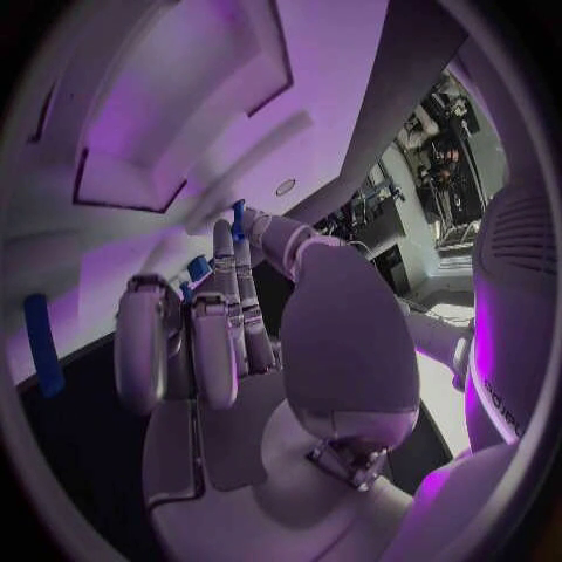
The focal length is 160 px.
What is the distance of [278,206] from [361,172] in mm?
233

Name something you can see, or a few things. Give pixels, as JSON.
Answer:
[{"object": "blue bar", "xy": [42, 344]}]

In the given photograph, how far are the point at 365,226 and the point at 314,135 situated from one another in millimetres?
1545

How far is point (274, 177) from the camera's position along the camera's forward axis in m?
0.12

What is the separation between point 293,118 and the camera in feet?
0.24

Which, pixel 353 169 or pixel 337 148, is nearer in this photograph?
pixel 337 148

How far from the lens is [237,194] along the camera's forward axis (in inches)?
4.30

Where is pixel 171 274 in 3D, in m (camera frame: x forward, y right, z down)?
(0.162, -0.124, -0.006)

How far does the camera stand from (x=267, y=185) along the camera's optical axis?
4.89 inches

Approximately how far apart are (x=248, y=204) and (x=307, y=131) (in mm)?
70

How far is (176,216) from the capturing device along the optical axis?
3.61 inches

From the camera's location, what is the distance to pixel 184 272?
0.586ft

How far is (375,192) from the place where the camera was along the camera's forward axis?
4.039ft

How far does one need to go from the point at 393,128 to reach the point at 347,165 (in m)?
0.09

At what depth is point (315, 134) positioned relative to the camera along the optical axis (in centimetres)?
9.8

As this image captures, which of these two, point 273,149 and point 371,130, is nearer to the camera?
point 273,149

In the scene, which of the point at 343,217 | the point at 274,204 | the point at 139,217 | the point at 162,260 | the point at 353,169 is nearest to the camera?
the point at 139,217

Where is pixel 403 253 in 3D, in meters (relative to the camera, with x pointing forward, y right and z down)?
(2.532, 2.519, -0.436)
